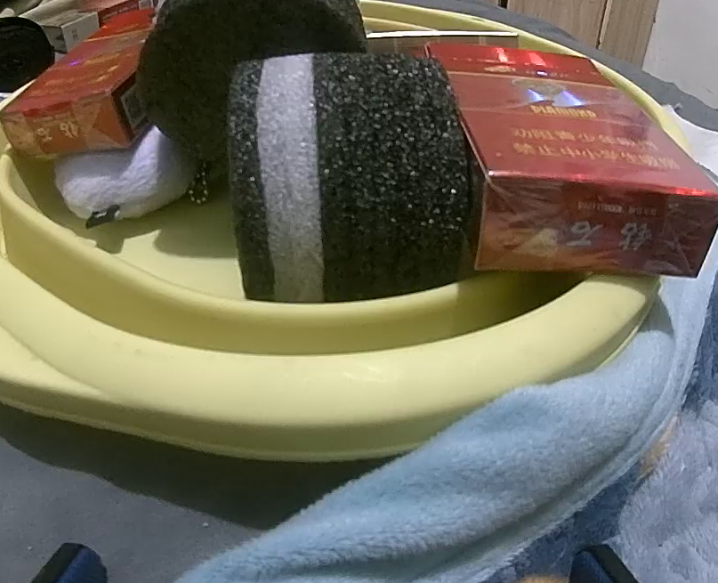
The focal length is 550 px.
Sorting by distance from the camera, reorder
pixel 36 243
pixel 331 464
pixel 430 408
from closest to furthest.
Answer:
1. pixel 430 408
2. pixel 331 464
3. pixel 36 243

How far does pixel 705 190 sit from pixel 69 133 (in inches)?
7.16

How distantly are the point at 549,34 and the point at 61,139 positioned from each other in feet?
1.14

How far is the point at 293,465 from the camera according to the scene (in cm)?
11.3

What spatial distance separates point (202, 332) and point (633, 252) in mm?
94

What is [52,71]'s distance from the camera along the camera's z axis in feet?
0.58

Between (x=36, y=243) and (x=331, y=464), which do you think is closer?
(x=331, y=464)

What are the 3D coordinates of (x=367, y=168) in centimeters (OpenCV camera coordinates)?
(0.2, -2.4, 10.7)

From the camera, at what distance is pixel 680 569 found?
0.315ft

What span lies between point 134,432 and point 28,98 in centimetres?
14.0

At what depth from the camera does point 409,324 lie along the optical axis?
0.363 ft

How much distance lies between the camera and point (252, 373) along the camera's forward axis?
9.1 centimetres

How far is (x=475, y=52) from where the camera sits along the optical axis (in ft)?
0.52

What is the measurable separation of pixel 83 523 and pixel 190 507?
0.03 meters

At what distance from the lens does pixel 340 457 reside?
3.62 inches

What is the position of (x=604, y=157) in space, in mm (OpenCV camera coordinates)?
(51, -30, 106)

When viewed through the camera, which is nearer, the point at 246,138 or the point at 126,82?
the point at 246,138

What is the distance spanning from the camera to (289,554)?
0.242 ft

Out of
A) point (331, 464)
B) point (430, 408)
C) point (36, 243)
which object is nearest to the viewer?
point (430, 408)

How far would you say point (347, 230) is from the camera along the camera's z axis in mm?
109

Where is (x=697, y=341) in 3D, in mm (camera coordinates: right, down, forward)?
(91, 9, 127)

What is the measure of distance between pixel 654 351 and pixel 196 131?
136 millimetres

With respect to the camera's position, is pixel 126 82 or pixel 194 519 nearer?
pixel 194 519
